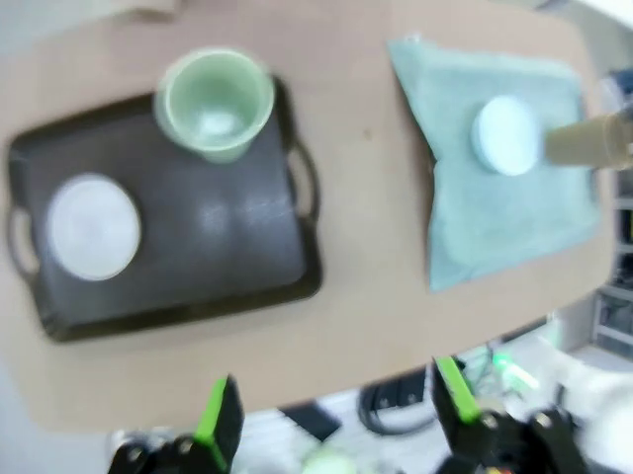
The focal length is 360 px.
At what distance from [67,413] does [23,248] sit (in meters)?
0.241

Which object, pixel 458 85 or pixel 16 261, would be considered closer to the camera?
pixel 16 261

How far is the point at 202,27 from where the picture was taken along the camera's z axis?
393 mm

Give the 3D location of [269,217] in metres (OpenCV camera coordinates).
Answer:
(-0.052, -0.034, 0.450)

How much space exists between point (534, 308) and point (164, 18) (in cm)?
80.2

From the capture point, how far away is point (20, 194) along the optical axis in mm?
342

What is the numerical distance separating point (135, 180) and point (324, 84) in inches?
10.82

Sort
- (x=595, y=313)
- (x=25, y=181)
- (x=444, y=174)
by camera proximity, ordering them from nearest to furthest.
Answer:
(x=25, y=181)
(x=444, y=174)
(x=595, y=313)

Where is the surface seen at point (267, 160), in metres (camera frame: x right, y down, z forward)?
(-0.054, -0.106, 0.441)

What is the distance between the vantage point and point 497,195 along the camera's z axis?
1.605 feet

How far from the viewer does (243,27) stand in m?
0.410

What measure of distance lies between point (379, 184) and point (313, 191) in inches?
3.91

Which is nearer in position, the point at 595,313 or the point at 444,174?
the point at 444,174

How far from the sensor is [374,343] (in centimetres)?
52.7

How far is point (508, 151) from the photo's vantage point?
0.454 m

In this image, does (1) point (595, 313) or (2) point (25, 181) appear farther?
(1) point (595, 313)

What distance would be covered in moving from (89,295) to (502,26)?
2.669 feet

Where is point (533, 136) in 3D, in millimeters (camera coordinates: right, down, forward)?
(335, -162, 450)

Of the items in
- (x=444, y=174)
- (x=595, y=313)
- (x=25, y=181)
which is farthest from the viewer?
(x=595, y=313)

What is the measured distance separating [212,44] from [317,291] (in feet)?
1.172

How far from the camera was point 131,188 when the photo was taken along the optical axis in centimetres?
38.9

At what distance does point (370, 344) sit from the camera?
525 mm

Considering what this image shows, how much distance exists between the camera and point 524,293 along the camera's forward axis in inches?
23.48
